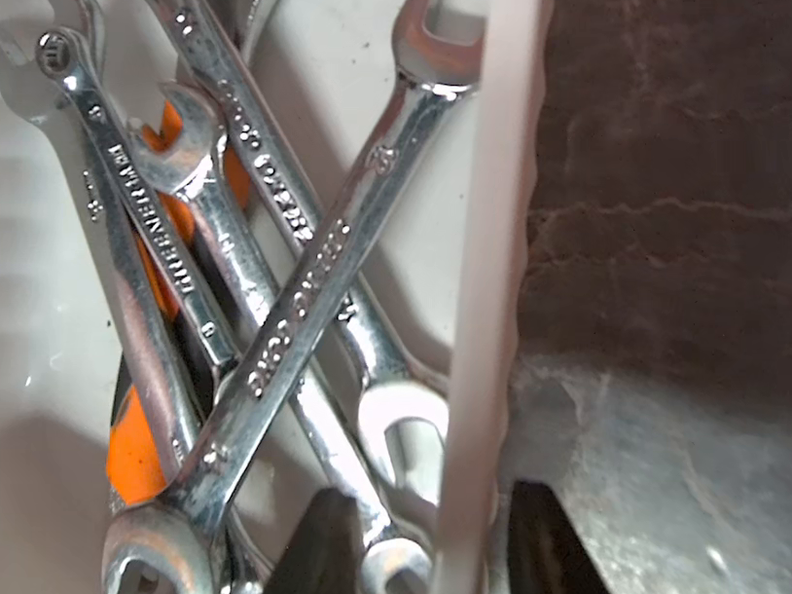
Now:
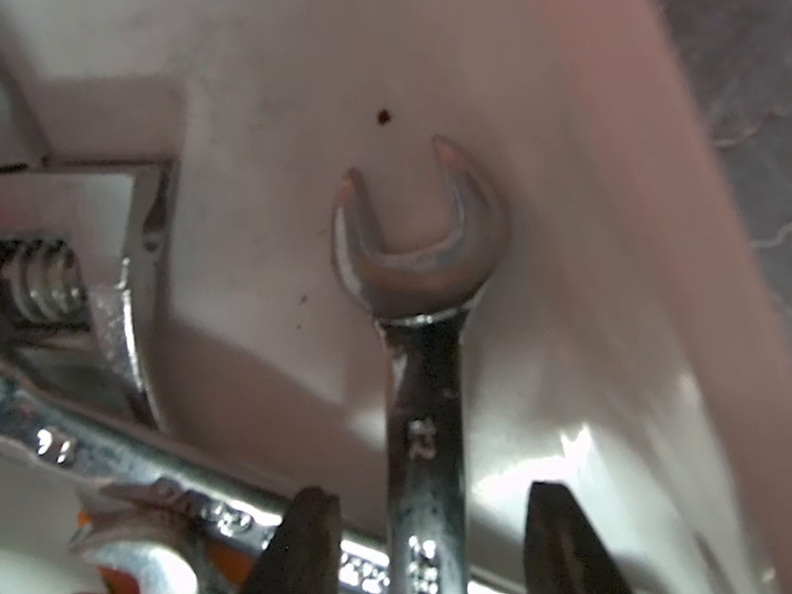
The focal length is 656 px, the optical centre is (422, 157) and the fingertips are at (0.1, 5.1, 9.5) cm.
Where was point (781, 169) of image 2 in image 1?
[721, 157]
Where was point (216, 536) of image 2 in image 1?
[234, 142]
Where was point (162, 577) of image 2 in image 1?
[195, 134]
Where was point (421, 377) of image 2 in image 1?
[405, 124]
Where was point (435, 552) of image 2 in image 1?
[349, 235]
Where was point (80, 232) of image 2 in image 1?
out of view
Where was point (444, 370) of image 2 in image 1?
[421, 127]
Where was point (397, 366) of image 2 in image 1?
[395, 113]
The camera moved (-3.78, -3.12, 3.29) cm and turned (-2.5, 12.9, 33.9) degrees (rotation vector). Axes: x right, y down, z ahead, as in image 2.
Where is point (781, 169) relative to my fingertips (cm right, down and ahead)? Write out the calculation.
Match in image 1: (721, 157)
Lens distortion: small
With the camera's turn undone = (721, 157) rotated by (2.5, -12.9, -33.9) degrees = (511, 15)
Parallax in x = 511 - 781 = -270 px
Pixels from centre = 511 - 422 = 89 px
Depth = (focal length × move right - pixels from centre × move ahead) / parallax = (656 × (-3.78) - 89 × 3.29) / (-270) = (-2479.68 - 292.81) / (-270) = -2772.49 / (-270) = 10.3 cm
Right of the camera = (x - centre x) × depth / focal length = (781 - 422) × 10.3 / 656 = 5.6 cm
Down from the camera = (y - centre y) × depth / focal length = (169 - 157) × 10.3 / 656 = 0.2 cm
From the fingertips = (right, down, depth) - fingertips = (5.6, 0.2, 10.3) - (0.1, 5.1, 9.5) = (5.5, -4.9, 0.8) cm
Between the fingers? no
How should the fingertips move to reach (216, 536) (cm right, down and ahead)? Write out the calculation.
Match in image 1: (234, 142)
Lens distortion: small, but non-square pixels can throw off triangulation
Depth ≈ 10.8 cm
Right of the camera ≈ -3.4 cm
Down from the camera ≈ 5.8 cm
From the fingertips = (right, down, depth) - fingertips = (-3.4, 5.8, 10.8) - (0.1, 5.1, 9.5) = (-3.5, 0.7, 1.3) cm
Between the fingers? maybe
